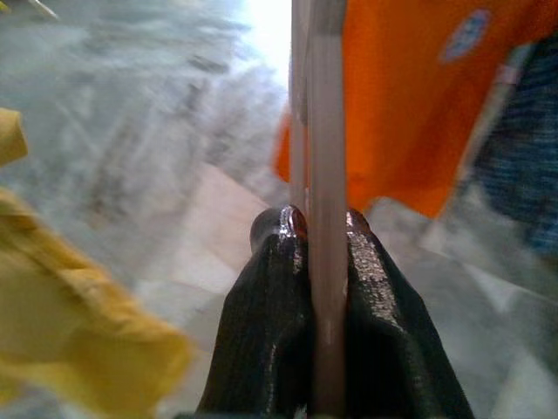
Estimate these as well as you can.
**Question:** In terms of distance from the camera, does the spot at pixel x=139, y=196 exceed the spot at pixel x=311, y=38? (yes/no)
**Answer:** Yes

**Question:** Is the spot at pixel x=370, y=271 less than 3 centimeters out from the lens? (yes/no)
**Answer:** No

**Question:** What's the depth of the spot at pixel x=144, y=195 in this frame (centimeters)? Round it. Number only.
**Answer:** 100

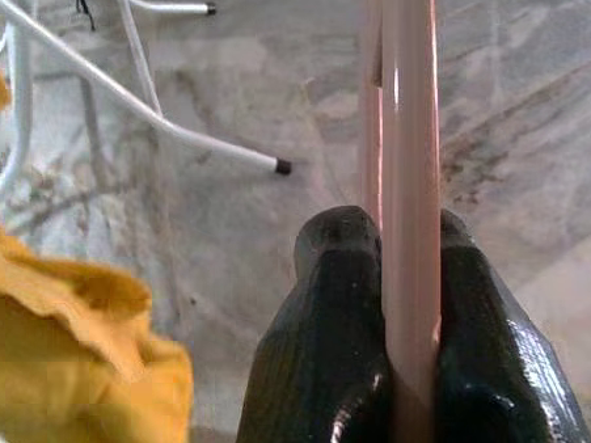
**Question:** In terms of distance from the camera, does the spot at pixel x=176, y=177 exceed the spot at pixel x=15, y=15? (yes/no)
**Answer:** Yes

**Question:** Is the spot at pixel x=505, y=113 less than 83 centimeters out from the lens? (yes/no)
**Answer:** No

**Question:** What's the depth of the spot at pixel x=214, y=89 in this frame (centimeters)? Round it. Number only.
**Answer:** 115

